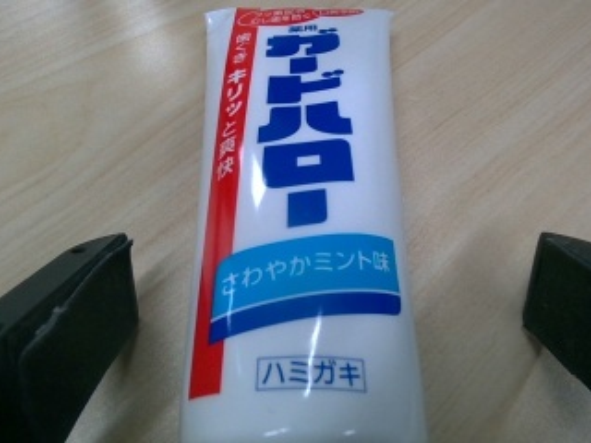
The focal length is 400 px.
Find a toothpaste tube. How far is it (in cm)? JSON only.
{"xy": [301, 373], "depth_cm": 6.0}
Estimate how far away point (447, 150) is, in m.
0.122
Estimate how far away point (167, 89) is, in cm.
13.1
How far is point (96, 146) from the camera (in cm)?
12.1
